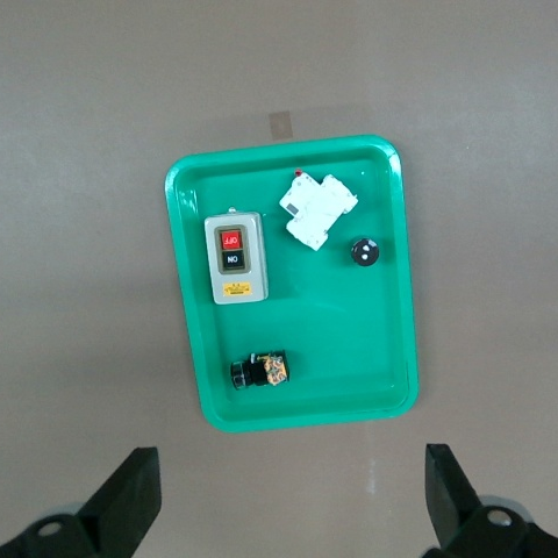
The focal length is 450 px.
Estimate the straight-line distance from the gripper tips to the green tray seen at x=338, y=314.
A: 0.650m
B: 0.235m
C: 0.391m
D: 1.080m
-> C
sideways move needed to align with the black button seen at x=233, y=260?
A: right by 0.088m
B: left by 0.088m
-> B
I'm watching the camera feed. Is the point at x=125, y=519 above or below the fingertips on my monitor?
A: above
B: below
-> B
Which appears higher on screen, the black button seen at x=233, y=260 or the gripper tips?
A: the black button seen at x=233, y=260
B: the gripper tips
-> A
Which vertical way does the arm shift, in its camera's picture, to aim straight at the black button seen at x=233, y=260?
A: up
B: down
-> A
